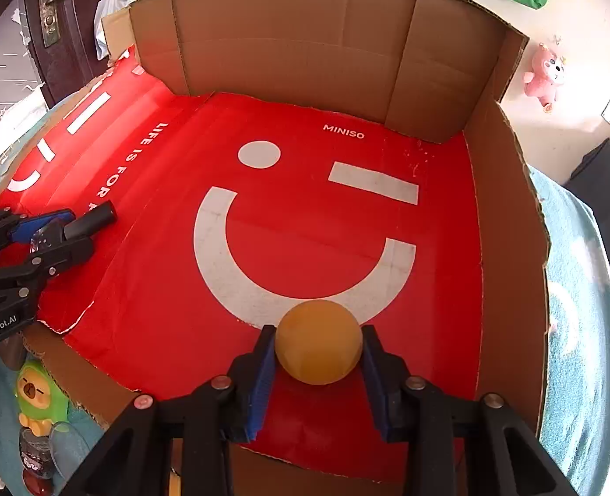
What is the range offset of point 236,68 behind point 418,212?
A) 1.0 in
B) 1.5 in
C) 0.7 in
B
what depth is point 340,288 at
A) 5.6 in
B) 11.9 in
A
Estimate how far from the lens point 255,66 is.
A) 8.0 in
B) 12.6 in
A
